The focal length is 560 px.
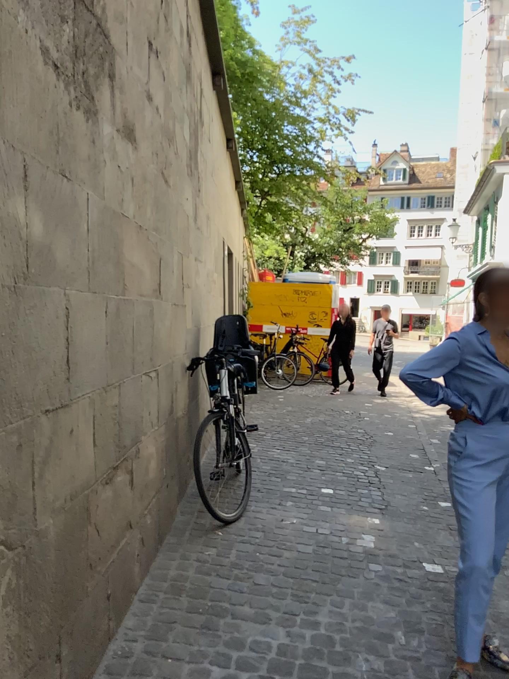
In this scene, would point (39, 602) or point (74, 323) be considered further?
point (74, 323)

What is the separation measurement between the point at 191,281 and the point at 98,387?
8.10 ft

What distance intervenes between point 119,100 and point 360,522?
288 cm

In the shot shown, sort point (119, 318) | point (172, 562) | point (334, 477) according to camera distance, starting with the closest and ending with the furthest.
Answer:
point (119, 318)
point (172, 562)
point (334, 477)

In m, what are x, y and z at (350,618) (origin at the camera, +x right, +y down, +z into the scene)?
(0.42, 1.24, 2.50)

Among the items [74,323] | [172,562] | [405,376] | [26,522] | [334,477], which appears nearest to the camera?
[26,522]

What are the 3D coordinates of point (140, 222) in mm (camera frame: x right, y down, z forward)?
(-550, -548, 2691)

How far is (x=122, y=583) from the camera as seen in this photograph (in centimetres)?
238

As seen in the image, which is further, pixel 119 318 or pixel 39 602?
pixel 119 318

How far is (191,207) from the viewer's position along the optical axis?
4480 mm

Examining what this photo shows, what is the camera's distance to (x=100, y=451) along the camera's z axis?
82.5 inches

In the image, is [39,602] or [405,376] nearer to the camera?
[39,602]

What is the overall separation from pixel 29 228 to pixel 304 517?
283cm

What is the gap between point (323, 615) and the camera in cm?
250

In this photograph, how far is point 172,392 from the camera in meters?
3.62

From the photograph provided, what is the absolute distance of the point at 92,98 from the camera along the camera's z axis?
2029 mm

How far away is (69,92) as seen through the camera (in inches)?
71.1

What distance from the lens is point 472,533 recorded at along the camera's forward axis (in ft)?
6.80

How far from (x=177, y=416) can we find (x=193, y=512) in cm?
67

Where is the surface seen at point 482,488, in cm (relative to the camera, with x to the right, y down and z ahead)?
(85, 57, 212)

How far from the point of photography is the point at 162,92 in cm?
321

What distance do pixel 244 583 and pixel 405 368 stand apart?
4.52 ft

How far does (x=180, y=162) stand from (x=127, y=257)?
1.72 metres
